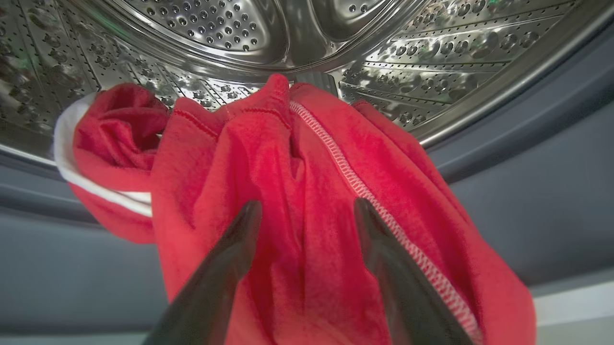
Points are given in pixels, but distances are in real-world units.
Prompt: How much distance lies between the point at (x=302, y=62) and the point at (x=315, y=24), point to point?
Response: 51mm

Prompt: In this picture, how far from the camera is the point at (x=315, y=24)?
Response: 303mm

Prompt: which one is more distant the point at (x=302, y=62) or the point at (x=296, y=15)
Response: the point at (x=302, y=62)

